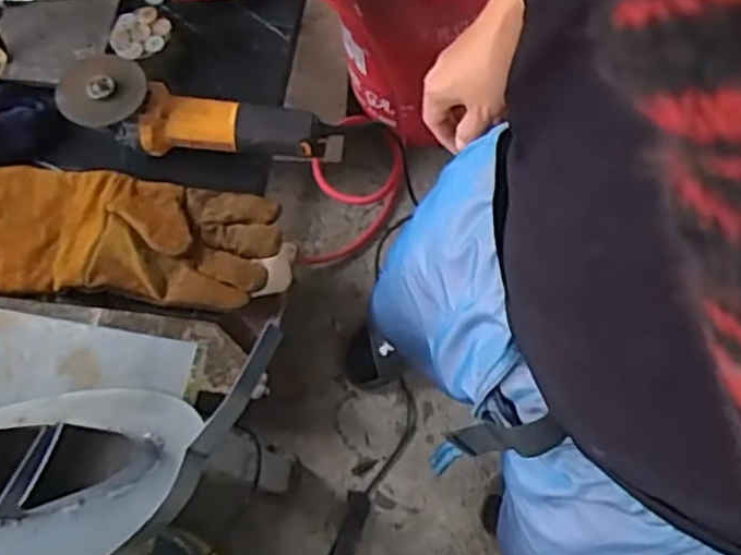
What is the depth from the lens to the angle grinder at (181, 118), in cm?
90.4
